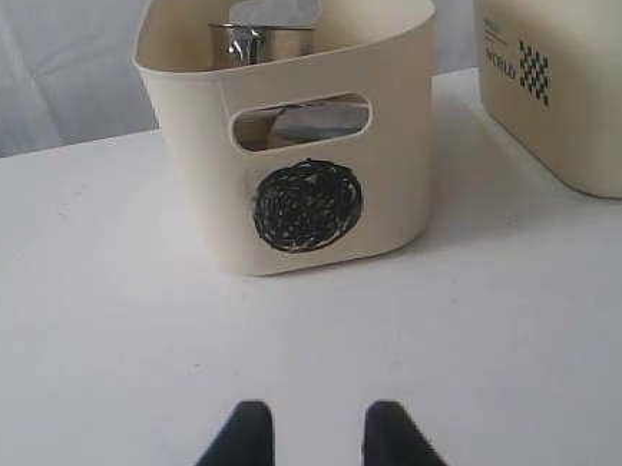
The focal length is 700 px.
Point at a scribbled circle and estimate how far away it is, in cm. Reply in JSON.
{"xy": [308, 201], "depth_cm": 45.6}
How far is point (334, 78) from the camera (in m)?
0.41
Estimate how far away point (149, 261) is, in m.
0.53
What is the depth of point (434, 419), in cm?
36.3
